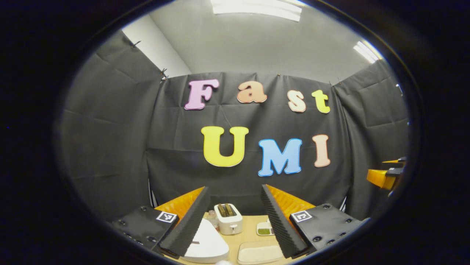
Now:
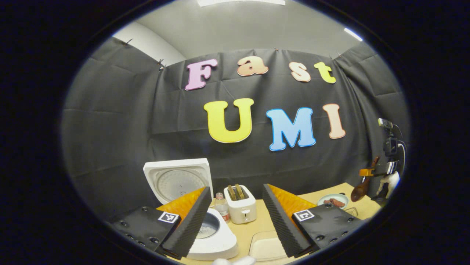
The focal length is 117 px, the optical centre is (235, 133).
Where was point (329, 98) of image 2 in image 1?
[320, 129]
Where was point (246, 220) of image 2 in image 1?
[233, 232]
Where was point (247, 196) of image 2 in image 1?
[235, 214]
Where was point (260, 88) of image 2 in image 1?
[257, 117]
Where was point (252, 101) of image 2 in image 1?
[247, 130]
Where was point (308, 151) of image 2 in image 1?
[293, 177]
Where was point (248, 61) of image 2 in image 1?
[249, 86]
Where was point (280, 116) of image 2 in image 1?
[271, 146]
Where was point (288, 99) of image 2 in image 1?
[281, 130]
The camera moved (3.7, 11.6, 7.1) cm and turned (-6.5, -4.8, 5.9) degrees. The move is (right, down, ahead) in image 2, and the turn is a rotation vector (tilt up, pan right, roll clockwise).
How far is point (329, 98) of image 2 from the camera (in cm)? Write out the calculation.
In image 1: (320, 129)
Lens distortion: too large to triangulate
Depth by eye: about 74.5 cm
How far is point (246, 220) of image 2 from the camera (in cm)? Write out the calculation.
In image 1: (233, 232)
Lens distortion: too large to triangulate
Depth by eye: about 43.9 cm
